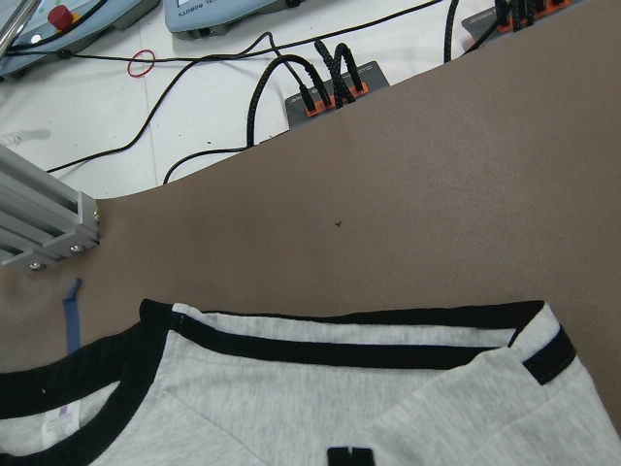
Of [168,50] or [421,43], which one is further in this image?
[168,50]

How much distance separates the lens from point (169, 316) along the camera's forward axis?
26.3cm

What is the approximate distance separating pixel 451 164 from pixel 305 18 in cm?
31.6

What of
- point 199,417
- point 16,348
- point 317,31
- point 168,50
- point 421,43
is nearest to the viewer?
point 199,417

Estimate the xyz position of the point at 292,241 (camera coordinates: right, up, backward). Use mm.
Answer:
(-12, -6, -270)

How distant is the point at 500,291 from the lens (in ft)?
0.734

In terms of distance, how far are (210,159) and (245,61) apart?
5.02 inches

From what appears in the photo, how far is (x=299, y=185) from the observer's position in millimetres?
284

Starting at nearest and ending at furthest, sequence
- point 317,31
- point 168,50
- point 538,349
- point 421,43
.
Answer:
point 538,349, point 421,43, point 317,31, point 168,50

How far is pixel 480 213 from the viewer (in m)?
0.243

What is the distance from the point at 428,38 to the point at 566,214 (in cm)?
26.8

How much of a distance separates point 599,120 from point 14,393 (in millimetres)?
383

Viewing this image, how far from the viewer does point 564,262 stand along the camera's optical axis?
8.67 inches

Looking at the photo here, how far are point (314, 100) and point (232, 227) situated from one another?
0.176 metres

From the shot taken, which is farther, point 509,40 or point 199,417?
point 509,40

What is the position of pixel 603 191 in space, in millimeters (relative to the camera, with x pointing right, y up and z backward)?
(148, 20, -228)

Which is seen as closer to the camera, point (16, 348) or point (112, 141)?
point (16, 348)

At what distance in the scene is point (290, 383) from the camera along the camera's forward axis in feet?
0.766

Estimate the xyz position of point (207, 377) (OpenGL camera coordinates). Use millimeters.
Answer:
(-58, -81, -248)

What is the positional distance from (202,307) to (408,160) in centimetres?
15.2

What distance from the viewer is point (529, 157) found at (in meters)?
0.247

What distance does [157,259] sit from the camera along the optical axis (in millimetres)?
294

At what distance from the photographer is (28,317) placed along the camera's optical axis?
30.6cm
